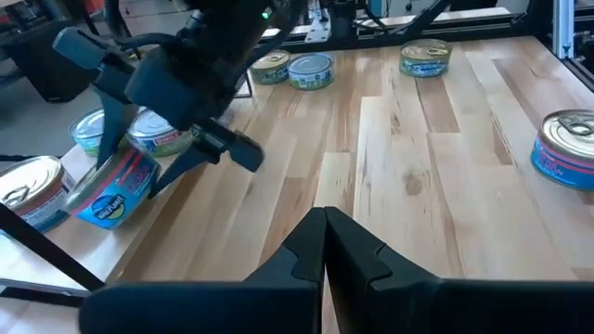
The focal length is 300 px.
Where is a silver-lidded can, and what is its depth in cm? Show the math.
Pixel: (310, 66)
Edge pixels: (289, 74), (333, 69)
Span in pixels = sqrt((333 - 289)^2 + (74 - 69)^2) = 44 px
Real span ≈ 7.9 cm
Distance from the camera = focal length * real span / span in pixels = 300 * 7.9 / 44 = 53.9 cm
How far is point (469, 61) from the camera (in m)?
0.529
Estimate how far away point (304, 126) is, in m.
0.458
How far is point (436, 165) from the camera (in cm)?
35.6
